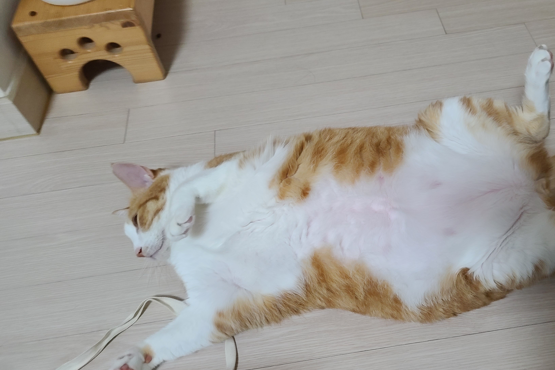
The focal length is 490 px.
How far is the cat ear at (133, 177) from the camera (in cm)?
65.3
